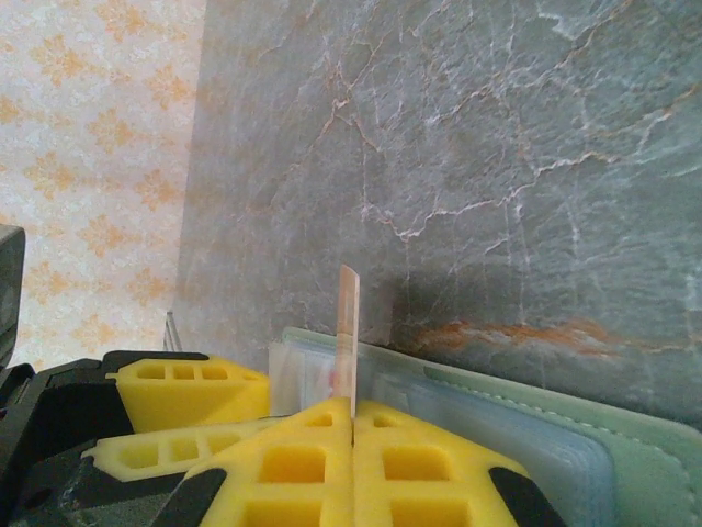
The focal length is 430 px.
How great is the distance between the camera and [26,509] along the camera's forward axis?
101mm

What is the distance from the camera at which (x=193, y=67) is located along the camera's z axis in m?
0.593

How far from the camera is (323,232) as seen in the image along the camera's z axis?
6.79 inches

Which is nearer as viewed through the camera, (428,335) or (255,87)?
(428,335)

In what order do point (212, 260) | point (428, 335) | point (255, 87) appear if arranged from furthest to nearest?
point (212, 260)
point (255, 87)
point (428, 335)

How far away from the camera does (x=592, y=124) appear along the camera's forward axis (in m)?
0.075

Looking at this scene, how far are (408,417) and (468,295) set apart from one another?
0.106 ft

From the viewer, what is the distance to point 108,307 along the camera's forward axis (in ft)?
2.012

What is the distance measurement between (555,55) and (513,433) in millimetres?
73

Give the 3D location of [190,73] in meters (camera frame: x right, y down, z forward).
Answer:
(-0.230, -0.260, 0.593)

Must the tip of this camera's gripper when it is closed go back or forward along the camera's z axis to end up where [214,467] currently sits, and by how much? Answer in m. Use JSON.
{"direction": "back", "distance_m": 0.028}

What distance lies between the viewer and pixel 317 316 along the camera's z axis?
0.171 m

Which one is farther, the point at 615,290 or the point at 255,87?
the point at 255,87

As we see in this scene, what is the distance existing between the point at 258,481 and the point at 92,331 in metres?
0.662

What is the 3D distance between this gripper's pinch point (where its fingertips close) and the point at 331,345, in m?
0.064

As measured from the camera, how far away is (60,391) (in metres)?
0.142

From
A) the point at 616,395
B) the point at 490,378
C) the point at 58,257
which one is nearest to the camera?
the point at 616,395

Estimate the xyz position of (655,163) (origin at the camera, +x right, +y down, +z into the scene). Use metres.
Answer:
(0.047, -0.015, 0.066)

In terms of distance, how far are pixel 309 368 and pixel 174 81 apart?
56.5cm

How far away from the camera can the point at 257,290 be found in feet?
0.807

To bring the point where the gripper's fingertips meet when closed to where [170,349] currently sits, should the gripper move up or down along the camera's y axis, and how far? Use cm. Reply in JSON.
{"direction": "down", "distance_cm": 8.9}

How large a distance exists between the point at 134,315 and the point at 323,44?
0.572m

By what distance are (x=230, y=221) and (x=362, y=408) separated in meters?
0.259

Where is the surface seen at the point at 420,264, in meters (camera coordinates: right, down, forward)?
(0.018, 0.001, 0.116)

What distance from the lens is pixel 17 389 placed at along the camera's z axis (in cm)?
15.7

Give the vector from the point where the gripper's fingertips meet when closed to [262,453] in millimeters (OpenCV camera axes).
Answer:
(-15, -4, -24)

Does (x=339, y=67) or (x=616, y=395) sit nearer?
(x=616, y=395)
